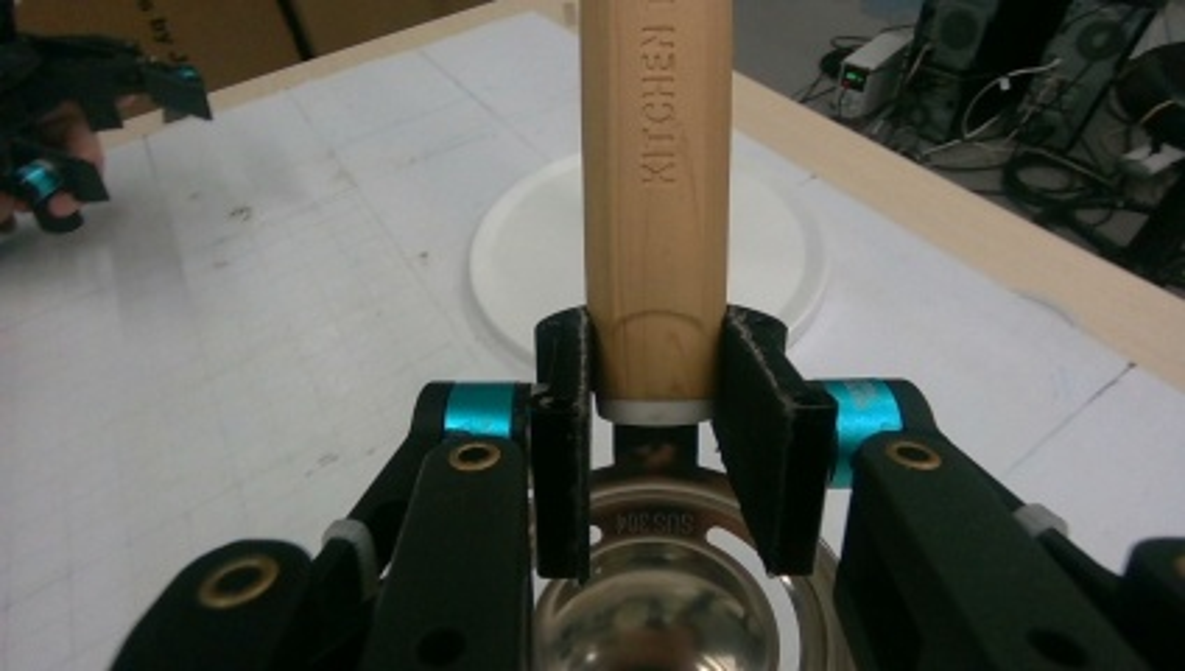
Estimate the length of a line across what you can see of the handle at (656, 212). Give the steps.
Real size ≈ 2.4 cm
Edges: (585, 212), (728, 212)
Size in the image = 728 − 585 = 143 px
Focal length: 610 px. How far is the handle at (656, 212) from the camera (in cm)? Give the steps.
Distance = focal length × real size ÷ size in the image = 610 × 2.4 ÷ 143 = 10.2 cm
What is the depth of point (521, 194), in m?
0.395
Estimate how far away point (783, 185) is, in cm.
38.0
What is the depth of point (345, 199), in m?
0.430
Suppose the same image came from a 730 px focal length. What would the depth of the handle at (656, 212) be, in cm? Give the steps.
Distance = focal length × real size ÷ size in the image = 730 × 2.4 ÷ 143 = 12.3 cm
